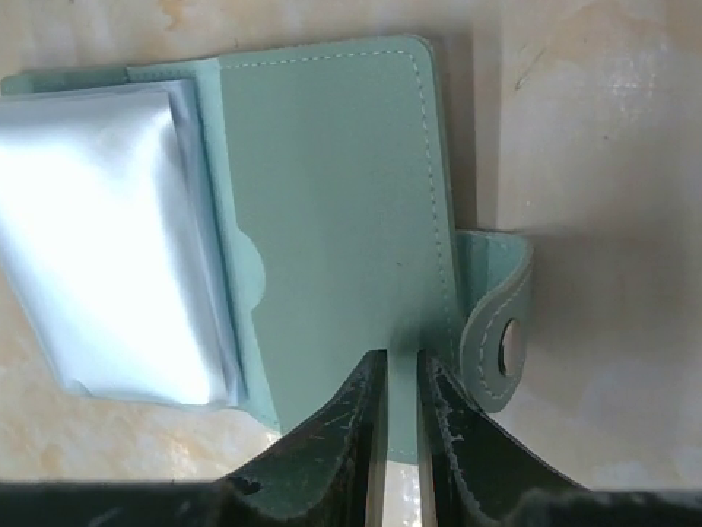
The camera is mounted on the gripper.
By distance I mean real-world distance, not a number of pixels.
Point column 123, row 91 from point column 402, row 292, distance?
approximately 9.4 cm
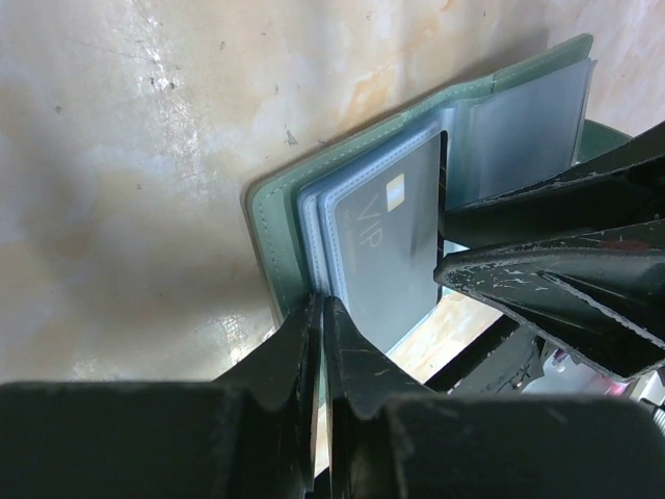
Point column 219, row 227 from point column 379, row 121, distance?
approximately 6.1 cm
